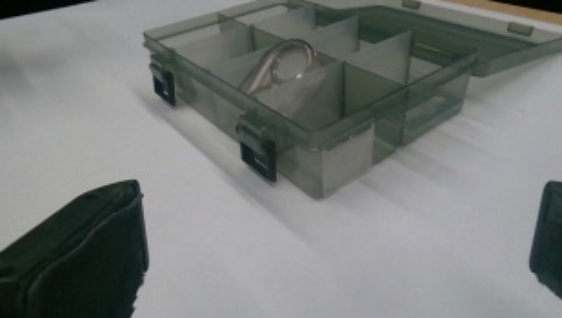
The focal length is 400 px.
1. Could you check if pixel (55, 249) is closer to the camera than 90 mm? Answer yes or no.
yes
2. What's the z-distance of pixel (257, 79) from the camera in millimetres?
245 mm
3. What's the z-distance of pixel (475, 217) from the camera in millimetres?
180 mm
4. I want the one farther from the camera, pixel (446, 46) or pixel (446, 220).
pixel (446, 46)
